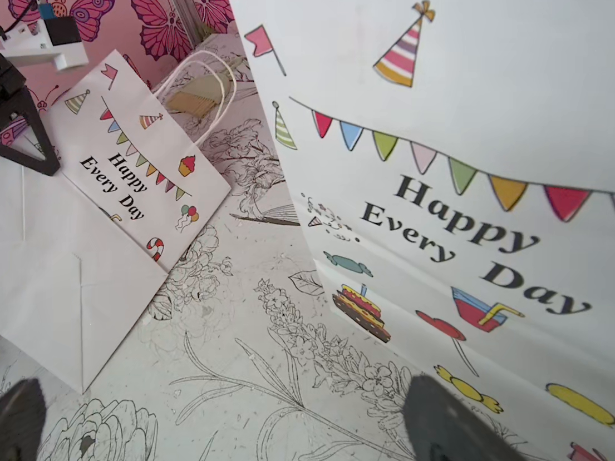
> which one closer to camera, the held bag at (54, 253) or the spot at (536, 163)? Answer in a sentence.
When the held bag at (54, 253) and the spot at (536, 163) are compared by distance to the camera, the closer is the spot at (536, 163).
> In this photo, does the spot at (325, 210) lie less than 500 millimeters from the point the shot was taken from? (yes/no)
Yes
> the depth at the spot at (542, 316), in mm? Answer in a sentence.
In this image, the depth of the spot at (542, 316) is roughly 183 millimeters.
